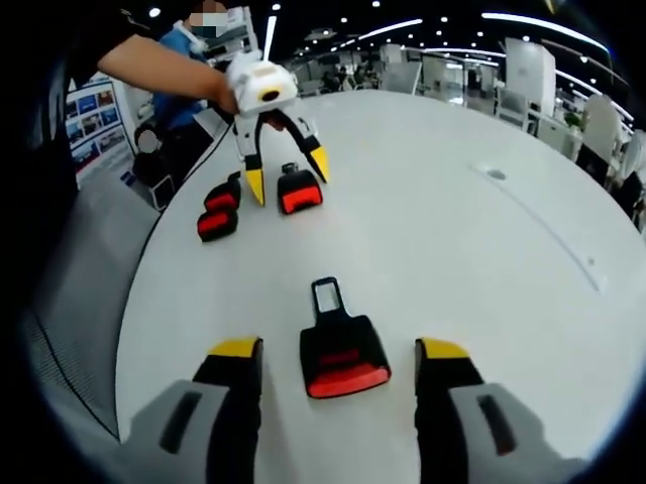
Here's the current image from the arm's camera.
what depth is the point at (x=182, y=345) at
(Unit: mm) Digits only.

146

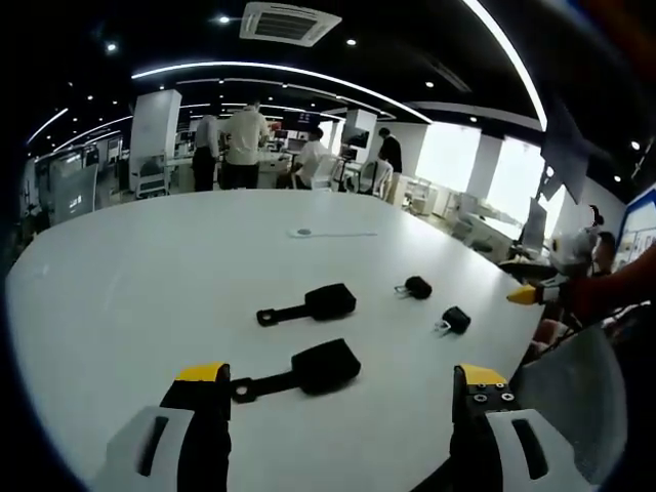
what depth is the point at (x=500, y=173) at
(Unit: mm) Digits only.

3442

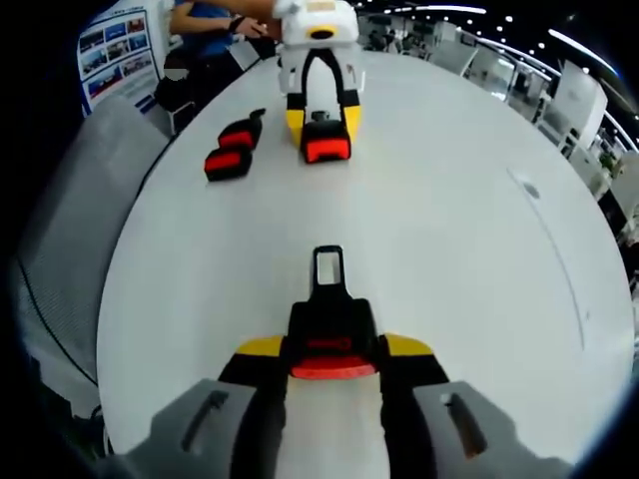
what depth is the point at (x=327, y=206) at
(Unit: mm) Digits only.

185

